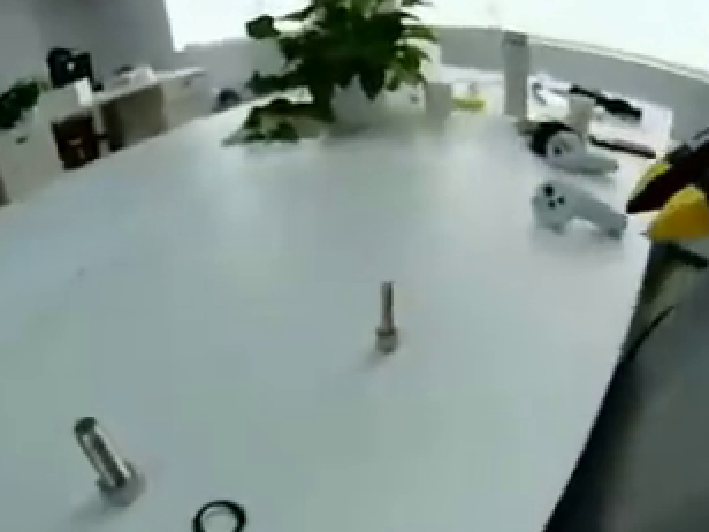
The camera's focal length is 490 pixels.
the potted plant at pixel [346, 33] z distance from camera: 931 millimetres
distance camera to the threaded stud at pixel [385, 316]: 393 millimetres
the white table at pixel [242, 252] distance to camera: 576 millimetres
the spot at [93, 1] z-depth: 4239 millimetres
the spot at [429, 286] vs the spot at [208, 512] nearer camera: the spot at [208, 512]
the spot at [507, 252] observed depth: 545 millimetres
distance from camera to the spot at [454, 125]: 1073 millimetres
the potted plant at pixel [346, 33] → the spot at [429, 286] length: 674 millimetres
